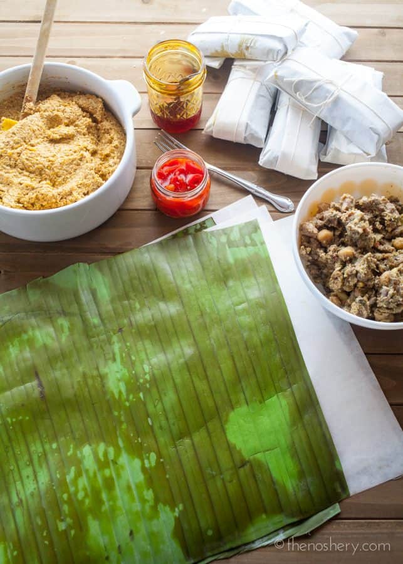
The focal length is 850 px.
If you measured the longest edge of the wrapped pastel bundle @ column 249, row 36 and of the glass jar @ column 175, row 84, which would be greater?
Answer: the wrapped pastel bundle
How much jaw opening does the glass jar @ column 175, row 84 require? Report lengths in centimetres.
Answer: roughly 6.1 centimeters
Does the glass jar rim @ column 179, row 84 have a width larger than 4.2 centimeters? Yes or no?
Answer: yes
